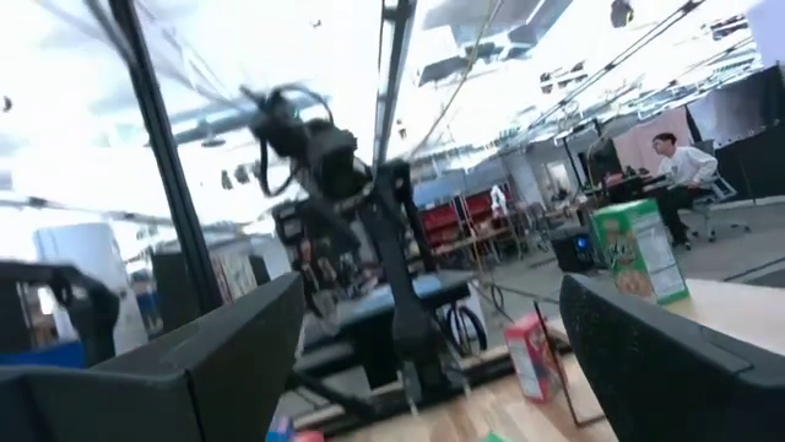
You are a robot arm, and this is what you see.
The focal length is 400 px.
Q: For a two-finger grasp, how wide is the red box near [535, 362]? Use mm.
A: 63 mm
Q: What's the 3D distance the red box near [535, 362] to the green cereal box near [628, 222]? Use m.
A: 0.283 m
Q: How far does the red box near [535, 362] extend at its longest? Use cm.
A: 13.2 cm
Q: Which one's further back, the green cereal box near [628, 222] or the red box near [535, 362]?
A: The red box
